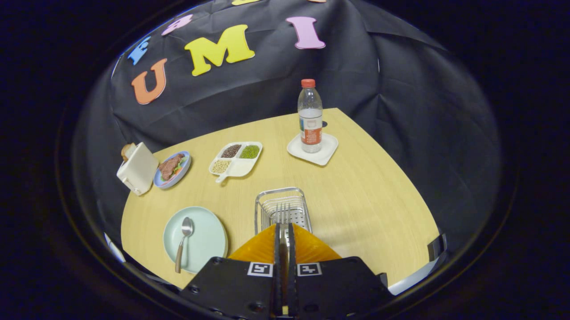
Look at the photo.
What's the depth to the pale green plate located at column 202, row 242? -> roughly 22.9 centimetres
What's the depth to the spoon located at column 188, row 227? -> roughly 25.0 centimetres
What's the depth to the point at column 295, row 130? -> roughly 52.2 centimetres
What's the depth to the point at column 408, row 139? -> roughly 61.2 centimetres
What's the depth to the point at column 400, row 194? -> roughly 25.6 centimetres
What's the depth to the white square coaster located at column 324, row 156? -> roughly 38.9 centimetres
